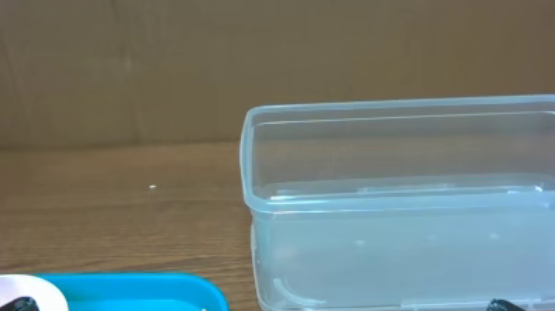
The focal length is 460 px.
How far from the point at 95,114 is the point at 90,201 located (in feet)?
0.531

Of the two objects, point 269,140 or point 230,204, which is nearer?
point 269,140

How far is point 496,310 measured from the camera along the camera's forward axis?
9.0cm

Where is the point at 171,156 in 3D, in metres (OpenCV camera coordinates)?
(-0.141, 0.002, 0.599)

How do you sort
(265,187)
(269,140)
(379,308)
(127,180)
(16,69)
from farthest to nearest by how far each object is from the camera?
(16,69) > (127,180) > (265,187) > (269,140) > (379,308)

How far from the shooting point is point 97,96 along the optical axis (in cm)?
60.0

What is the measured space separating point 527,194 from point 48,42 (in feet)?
1.799

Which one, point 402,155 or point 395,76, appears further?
point 395,76

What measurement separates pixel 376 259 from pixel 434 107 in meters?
0.194

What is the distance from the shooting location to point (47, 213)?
1.568ft

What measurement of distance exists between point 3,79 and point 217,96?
0.924ft

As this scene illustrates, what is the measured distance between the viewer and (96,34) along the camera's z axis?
562 mm

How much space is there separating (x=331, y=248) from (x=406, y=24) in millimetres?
375

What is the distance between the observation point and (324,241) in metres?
0.303

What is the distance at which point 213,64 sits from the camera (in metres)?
0.588

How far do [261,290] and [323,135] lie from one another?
0.169m

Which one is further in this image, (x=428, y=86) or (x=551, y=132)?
(x=428, y=86)

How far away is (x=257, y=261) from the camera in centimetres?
36.1

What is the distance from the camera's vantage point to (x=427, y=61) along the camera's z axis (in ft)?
1.973

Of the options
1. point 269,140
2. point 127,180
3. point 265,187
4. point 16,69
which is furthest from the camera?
point 16,69

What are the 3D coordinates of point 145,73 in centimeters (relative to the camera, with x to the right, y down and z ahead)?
(-17.2, -10.7, 58.9)

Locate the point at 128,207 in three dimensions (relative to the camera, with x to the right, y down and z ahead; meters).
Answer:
(-0.160, 0.056, 0.487)

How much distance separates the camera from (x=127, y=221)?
0.461m
